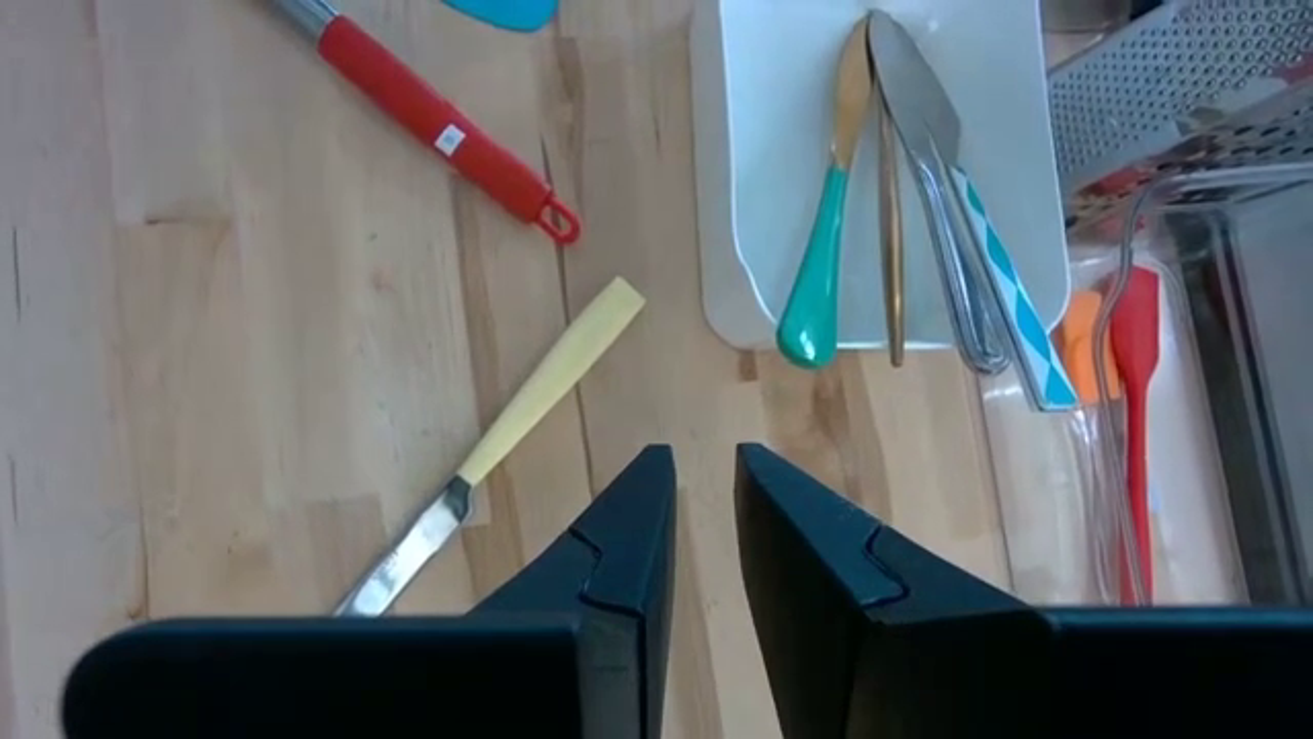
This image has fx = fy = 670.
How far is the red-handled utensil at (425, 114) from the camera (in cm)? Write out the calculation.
Physical size ≈ 2.1 cm
Opposite edges: (410, 133), (442, 95)
Size in pixels = √((442 - 410)² + (133 - 95)²) = 50 px
Depth = focal length · physical size / size in pixels = 670 · 2.1 / 50 = 28.1 cm
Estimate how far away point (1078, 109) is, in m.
0.303
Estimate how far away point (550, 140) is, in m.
0.308
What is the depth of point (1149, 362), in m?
0.364
